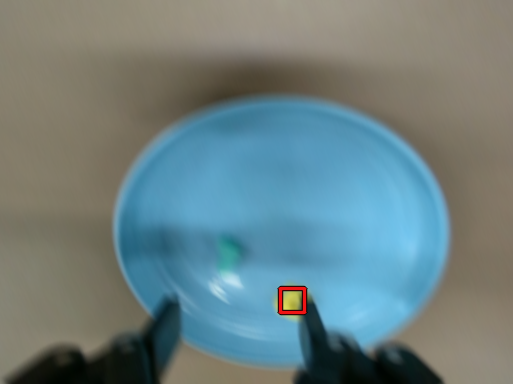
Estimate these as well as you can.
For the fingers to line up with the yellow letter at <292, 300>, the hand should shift 3.5 cm to the right.
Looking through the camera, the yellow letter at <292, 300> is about 22.4 cm away.
